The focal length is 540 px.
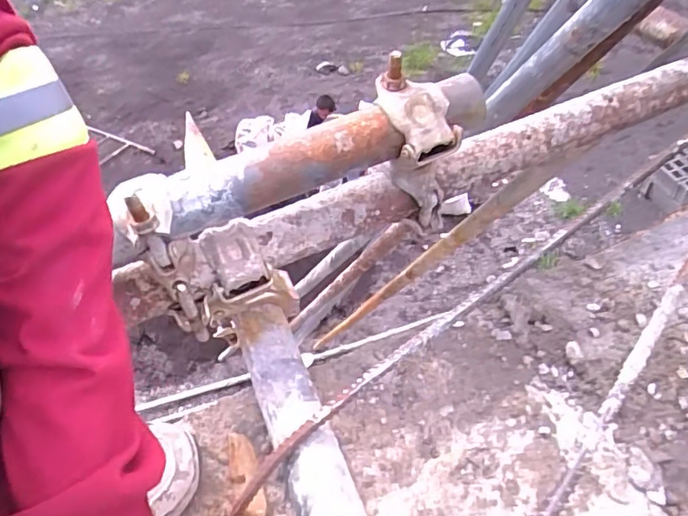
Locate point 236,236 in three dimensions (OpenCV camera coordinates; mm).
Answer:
(-88, -17, 434)

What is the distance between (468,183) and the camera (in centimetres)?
50.2

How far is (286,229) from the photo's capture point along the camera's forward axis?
0.453 meters

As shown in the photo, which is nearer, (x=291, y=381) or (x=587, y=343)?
(x=291, y=381)

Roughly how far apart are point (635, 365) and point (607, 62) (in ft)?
2.109

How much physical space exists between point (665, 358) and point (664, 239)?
0.524 feet

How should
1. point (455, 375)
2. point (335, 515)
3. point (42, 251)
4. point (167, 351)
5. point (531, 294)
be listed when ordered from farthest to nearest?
1. point (167, 351)
2. point (531, 294)
3. point (455, 375)
4. point (335, 515)
5. point (42, 251)

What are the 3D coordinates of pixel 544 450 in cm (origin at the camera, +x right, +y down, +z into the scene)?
(16.1, 15.4, 43.4)

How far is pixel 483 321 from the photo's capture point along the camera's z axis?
1.733 ft

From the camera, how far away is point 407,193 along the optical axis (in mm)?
479

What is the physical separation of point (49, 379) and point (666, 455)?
44.0 centimetres

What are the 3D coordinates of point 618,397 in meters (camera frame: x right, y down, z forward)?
(0.188, 0.096, 0.371)

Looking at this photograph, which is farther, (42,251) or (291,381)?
(291,381)

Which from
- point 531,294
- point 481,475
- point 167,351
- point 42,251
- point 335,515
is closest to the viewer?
point 42,251

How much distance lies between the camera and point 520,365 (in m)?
0.490

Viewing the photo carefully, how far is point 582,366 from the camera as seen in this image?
470mm

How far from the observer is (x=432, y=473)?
42.6 cm

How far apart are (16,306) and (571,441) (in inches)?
15.99

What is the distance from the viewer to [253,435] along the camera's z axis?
46.0cm

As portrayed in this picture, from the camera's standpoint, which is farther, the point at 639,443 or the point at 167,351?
the point at 167,351

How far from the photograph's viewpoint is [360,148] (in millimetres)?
419

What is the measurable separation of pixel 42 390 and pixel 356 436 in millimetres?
282

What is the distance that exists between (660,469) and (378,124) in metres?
0.345
